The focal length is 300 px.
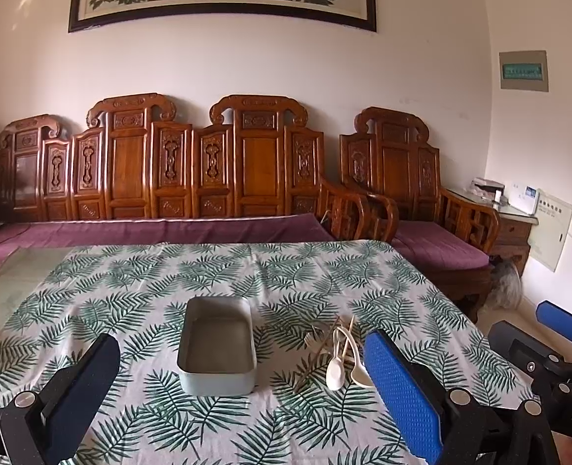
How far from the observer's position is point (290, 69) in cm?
151.2

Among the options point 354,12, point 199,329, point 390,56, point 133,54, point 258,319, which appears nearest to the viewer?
point 199,329

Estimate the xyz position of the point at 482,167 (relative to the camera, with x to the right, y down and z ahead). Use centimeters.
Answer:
(150.1, -49.8, 190.8)

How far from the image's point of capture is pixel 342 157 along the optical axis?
5.428 ft

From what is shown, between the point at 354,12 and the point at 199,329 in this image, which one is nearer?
the point at 199,329

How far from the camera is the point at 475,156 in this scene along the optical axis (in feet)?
6.134

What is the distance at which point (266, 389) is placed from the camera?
437mm

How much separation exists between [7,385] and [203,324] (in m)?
0.414

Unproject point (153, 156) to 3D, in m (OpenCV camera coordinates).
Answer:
(-0.681, -0.410, 1.450)

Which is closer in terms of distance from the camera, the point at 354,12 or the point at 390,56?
the point at 354,12

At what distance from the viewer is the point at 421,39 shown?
5.101 ft

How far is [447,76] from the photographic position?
1662 millimetres

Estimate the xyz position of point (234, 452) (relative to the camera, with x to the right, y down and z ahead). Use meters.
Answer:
(-0.058, 0.289, 0.320)

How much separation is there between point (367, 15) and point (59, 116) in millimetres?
1915

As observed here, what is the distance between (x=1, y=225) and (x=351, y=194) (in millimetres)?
1933

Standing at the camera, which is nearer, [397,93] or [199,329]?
[199,329]

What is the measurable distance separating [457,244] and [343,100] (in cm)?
99.8

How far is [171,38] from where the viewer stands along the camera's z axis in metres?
1.328

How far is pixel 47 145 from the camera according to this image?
4.277 ft

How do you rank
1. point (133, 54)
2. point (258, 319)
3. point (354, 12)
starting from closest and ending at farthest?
point (258, 319)
point (133, 54)
point (354, 12)

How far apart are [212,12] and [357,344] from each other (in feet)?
5.518

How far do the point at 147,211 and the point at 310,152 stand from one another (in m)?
0.927

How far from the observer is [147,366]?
44.1 cm
